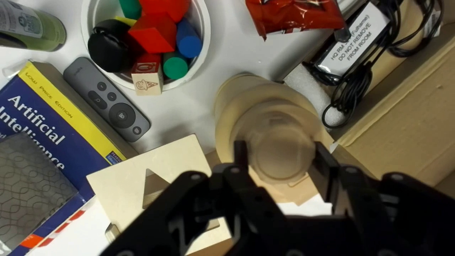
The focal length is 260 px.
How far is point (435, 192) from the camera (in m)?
0.109
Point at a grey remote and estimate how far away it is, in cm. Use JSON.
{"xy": [83, 75], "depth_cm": 37.6}
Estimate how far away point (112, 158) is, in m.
0.367
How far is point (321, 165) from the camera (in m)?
0.144
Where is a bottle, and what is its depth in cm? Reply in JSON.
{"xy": [32, 29], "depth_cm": 30.0}
